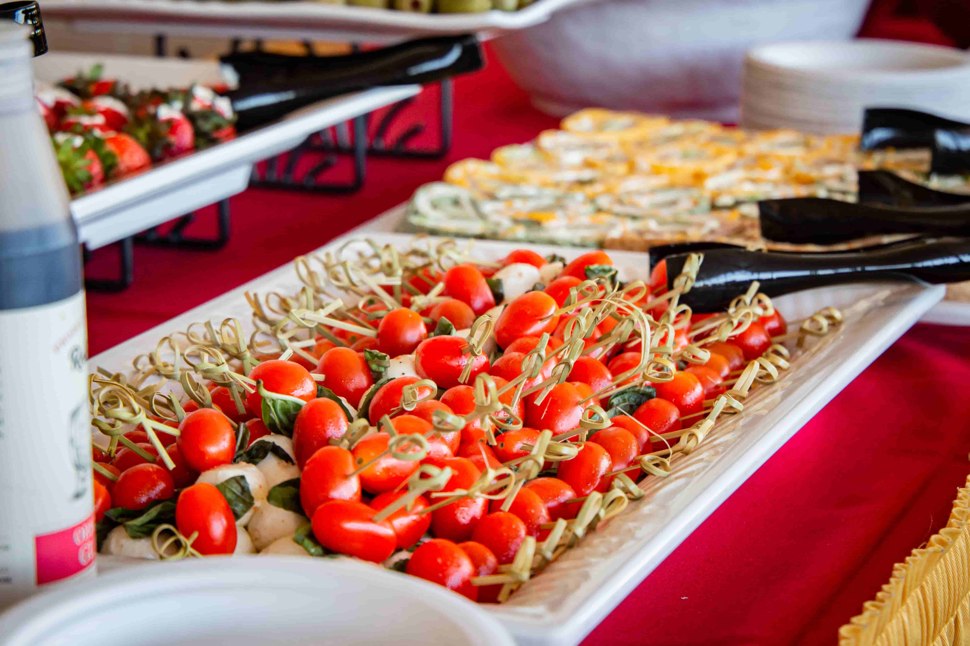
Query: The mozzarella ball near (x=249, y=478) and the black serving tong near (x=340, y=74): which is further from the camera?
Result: the black serving tong
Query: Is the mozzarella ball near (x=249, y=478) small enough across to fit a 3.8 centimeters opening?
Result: yep
